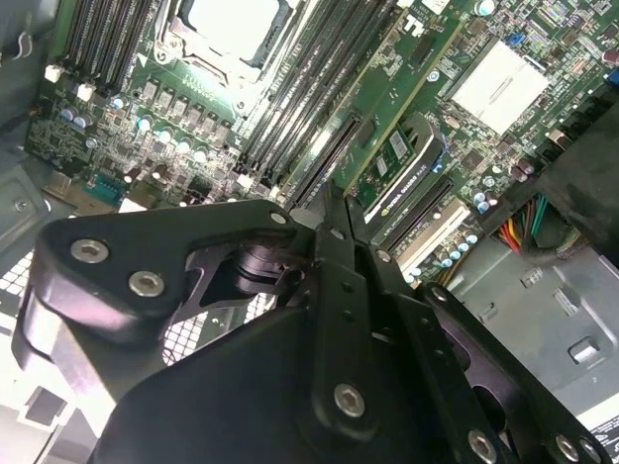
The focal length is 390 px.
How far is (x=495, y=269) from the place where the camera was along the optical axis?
284mm

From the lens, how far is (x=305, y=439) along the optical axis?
63 millimetres

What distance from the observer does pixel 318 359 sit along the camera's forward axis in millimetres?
71

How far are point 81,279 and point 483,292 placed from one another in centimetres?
27.4

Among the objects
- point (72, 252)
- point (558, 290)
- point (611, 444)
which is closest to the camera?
point (72, 252)

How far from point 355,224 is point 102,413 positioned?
0.100m

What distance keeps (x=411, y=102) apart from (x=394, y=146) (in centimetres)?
4.9

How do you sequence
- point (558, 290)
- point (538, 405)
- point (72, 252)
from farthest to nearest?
point (558, 290)
point (538, 405)
point (72, 252)

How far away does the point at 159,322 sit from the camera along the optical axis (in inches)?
2.77

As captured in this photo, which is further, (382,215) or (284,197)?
(284,197)

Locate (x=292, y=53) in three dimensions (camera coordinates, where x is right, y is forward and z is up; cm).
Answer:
(-1.0, 23.9, 10.9)

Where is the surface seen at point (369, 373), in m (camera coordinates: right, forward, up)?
(0.011, 0.073, -0.026)

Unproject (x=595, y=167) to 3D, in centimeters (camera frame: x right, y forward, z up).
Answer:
(16.0, 21.7, 3.6)

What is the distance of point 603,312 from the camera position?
0.202 metres

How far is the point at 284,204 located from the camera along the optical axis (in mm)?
297

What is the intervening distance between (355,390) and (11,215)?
9.46 inches

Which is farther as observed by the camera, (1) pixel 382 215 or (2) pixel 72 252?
(1) pixel 382 215

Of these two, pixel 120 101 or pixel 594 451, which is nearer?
pixel 594 451

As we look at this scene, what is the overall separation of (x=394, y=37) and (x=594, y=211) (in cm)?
14.8

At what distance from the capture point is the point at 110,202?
11.38 inches

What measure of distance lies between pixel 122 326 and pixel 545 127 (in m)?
0.283

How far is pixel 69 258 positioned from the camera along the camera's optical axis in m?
0.070

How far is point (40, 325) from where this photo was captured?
0.243 feet
